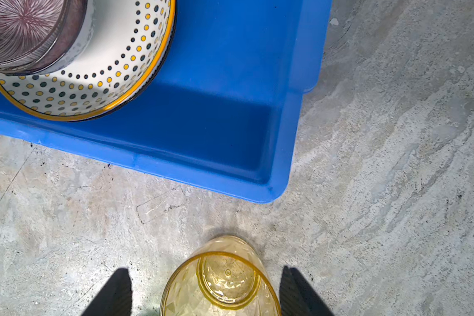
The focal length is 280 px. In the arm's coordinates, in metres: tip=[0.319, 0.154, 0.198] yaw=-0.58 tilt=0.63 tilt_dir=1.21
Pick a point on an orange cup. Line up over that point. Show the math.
Orange cup: pixel (221, 309)
Where the gripper would land: (230, 206)
Offset right in the image: about -0.010 m
Offset up in the image: about -0.092 m
Image right, in the arm's axes = (cos(yaw), sin(yaw)) = (cos(-0.58), sin(-0.58)) = (0.836, -0.548)
Image up, in the arm's axes = (-sin(yaw), cos(yaw)) = (0.548, 0.836)
Move = offset right * image right + offset up * image up = -0.010 * (0.836, -0.548) + (-0.092) * (0.548, 0.836) = (-0.059, -0.071) m
Target = tip + move = (0.319, 0.154) + (-0.059, -0.071) = (0.260, 0.083) m
Distance to move = sqrt((-0.059)^2 + (-0.071)^2) = 0.092 m
Lined up to begin with (within 0.02 m)? 0.092 >= 0.02, so no
